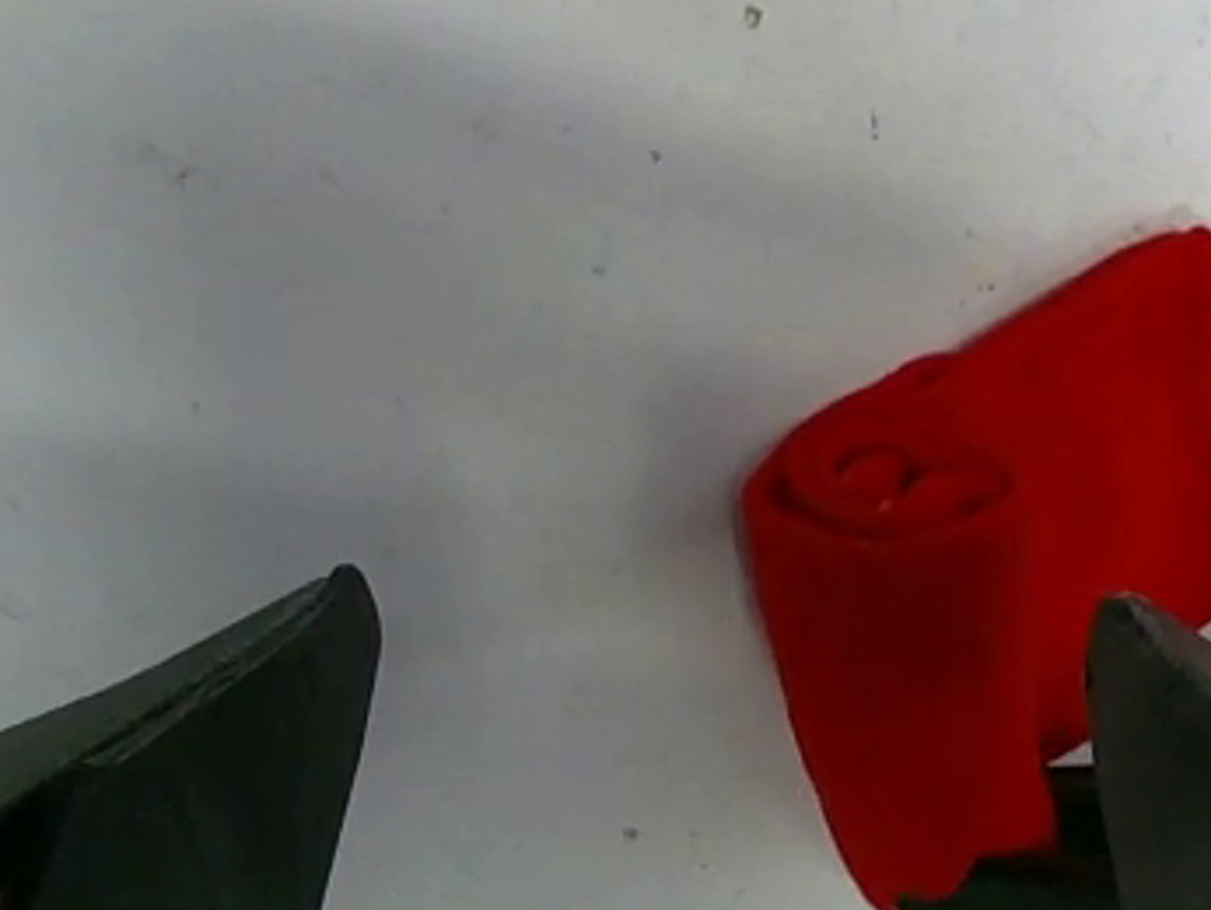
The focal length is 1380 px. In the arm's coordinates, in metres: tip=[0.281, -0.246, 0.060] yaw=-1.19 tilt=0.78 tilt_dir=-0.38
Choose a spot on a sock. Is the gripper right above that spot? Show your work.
Sock: pixel (1104, 446)
Going straight down, the gripper lands at: (531, 473)
Gap right in the picture ≈ 0.100 m
Gap up in the picture ≈ -0.012 m
Picture right, in the arm's axes = (cos(yaw), sin(yaw)) = (cos(-1.19), sin(-1.19)) = (0.372, -0.928)
Picture up, in the arm's axes = (-sin(yaw), cos(yaw)) = (0.928, 0.372)
Move = gap right × picture right + gap up × picture up = 0.100 × (0.372, -0.928) + (-0.012) × (0.928, 0.372) = (0.026, -0.097) m
Target = tip + move = (0.281, -0.246) + (0.026, -0.097) = (0.307, -0.343) m
Length of the move = √(0.026² + (-0.097)²) = 0.100 m
Lined up (within 0.02 m)? 0.100 ≥ 0.02, so no
